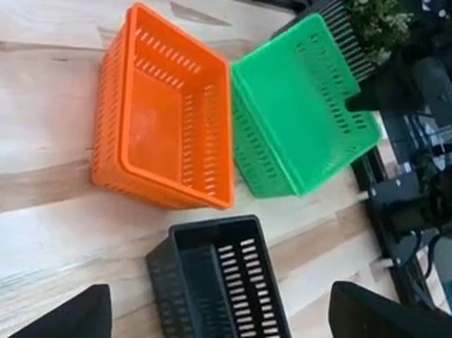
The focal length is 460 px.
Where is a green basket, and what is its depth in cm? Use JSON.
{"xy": [302, 139], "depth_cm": 53.6}
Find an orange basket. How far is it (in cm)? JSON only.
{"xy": [163, 136], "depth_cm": 44.8}
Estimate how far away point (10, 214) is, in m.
0.325
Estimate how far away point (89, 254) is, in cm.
36.0
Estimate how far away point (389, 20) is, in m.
0.523
